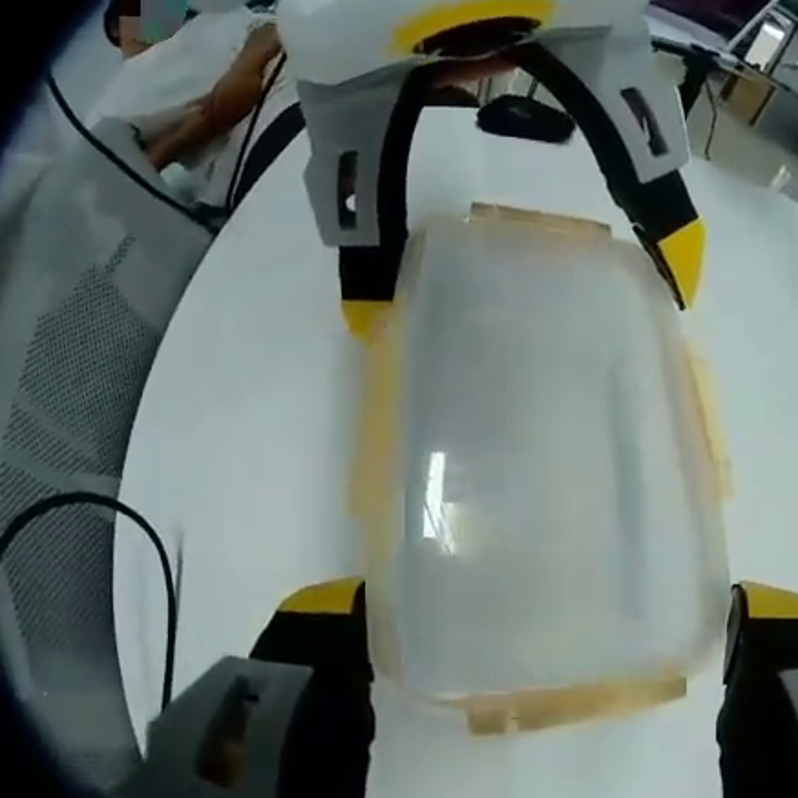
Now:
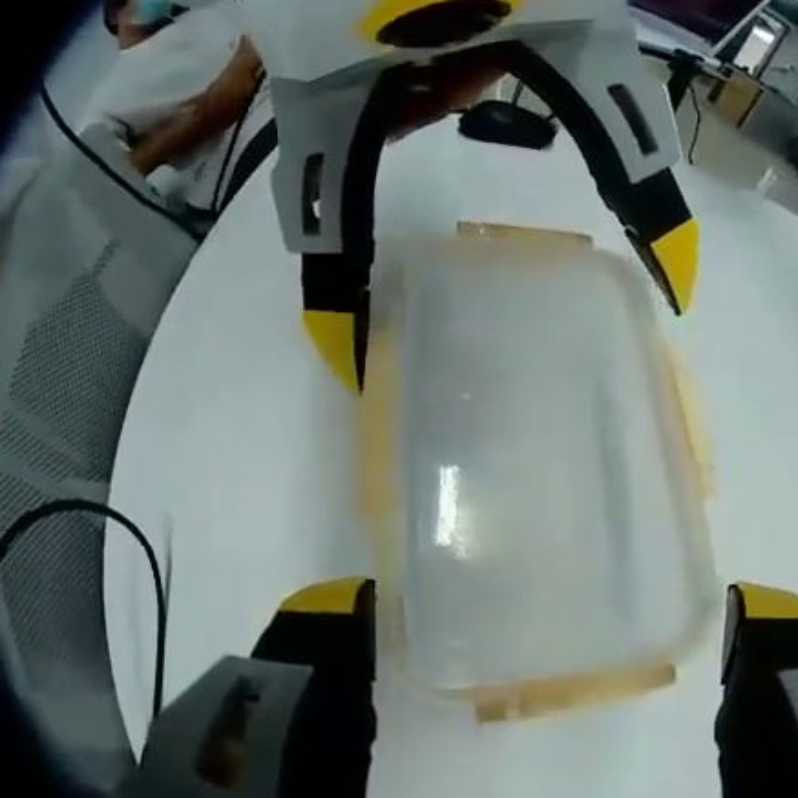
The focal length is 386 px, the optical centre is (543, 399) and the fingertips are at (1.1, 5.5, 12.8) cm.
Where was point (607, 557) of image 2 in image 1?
[623, 559]
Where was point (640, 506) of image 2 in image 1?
[657, 504]
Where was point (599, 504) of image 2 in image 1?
[618, 502]
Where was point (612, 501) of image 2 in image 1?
[630, 498]
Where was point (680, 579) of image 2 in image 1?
[693, 584]
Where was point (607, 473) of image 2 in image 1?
[626, 469]
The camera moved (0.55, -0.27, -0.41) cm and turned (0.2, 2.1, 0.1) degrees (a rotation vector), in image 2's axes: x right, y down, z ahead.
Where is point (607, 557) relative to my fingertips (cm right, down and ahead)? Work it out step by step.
Same point in image 1: (623, 559)
Lens distortion: too large to triangulate
Depth by eye ~ 16.2 cm
Right of the camera ~ 2.9 cm
Down from the camera ~ 7.1 cm
Offset = (right, down, depth) - fingertips = (2.9, 7.1, 16.2) - (1.1, 5.5, 12.8) = (1.8, 1.6, 3.4) cm
Between the fingers? no
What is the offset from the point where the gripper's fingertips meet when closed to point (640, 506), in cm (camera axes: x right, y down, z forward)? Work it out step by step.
Same point in image 1: (657, 504)
Lens distortion: too large to triangulate
Depth by eye ~ 17.8 cm
Right of the camera ~ 4.7 cm
Down from the camera ~ 5.2 cm
Offset = (right, down, depth) - fingertips = (4.7, 5.2, 17.8) - (1.1, 5.5, 12.8) = (3.6, -0.3, 5.0) cm
Between the fingers? no
